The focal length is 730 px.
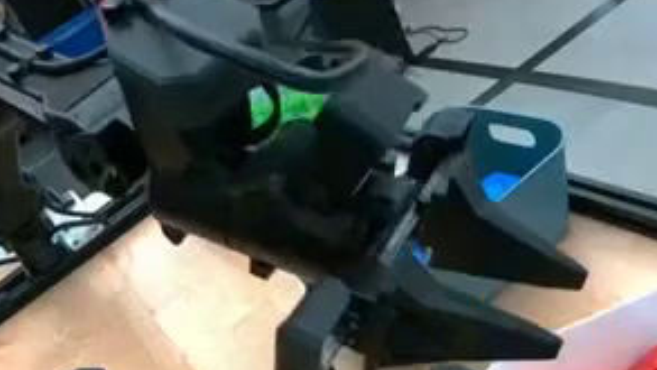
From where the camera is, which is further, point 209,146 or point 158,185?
point 158,185

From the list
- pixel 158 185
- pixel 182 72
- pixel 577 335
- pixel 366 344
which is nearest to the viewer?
pixel 182 72

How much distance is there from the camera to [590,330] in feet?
1.285

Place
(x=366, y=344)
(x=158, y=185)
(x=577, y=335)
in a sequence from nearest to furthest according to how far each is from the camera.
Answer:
1. (x=366, y=344)
2. (x=158, y=185)
3. (x=577, y=335)

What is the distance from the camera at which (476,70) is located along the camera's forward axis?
291.5 cm

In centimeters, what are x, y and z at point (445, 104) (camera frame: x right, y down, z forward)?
(40.4, -28.4, 279.3)

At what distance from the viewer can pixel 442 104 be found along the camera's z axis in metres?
2.812

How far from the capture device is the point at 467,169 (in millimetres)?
357

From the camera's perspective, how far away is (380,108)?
0.310 metres

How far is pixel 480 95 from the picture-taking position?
8.985ft

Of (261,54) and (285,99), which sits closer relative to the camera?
(261,54)

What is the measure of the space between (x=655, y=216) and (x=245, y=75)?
344 mm

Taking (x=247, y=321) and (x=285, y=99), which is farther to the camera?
(x=247, y=321)

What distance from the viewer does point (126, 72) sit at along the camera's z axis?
11.76 inches

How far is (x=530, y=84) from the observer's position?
2.679m

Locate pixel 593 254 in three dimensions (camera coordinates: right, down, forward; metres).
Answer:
(0.180, 0.050, 0.540)

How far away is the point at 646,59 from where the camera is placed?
2.516 meters

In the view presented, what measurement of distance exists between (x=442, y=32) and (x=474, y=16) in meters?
0.137

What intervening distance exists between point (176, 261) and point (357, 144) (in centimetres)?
50.4

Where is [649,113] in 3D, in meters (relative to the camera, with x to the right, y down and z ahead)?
(0.891, -0.193, 2.279)

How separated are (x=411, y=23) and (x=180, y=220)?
3292 millimetres

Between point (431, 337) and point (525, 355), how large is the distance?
38 mm

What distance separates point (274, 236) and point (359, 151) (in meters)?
0.056
